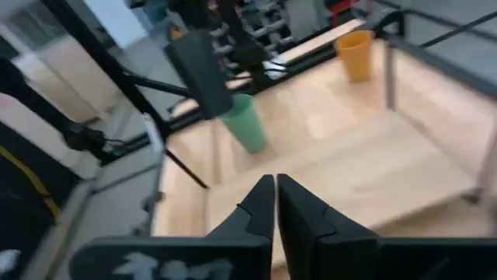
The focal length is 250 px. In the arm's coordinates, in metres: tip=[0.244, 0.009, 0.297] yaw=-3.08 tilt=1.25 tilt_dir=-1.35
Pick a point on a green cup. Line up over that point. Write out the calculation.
Green cup: pixel (241, 120)
Going straight down, the gripper lands: below the picture
Error right in the picture: about -0.125 m
Error up in the picture: about 0.358 m
Picture right, in the arm's axes = (cos(yaw), sin(yaw)) = (cos(-3.08), sin(-3.08)) = (-0.998, -0.062)
Picture up, in the arm's axes = (-sin(yaw), cos(yaw)) = (0.062, -0.998)
Move = error right * picture right + error up * picture up = -0.125 * (-0.998, -0.062) + 0.358 * (0.062, -0.998) = (0.147, -0.350) m
Target = tip + move = (0.244, 0.009) + (0.147, -0.350) = (0.391, -0.341) m
Length of the move = sqrt(0.147^2 + (-0.350)^2) = 0.380 m
Lined up before the move (within 0.02 m)? 0.380 >= 0.02, so no
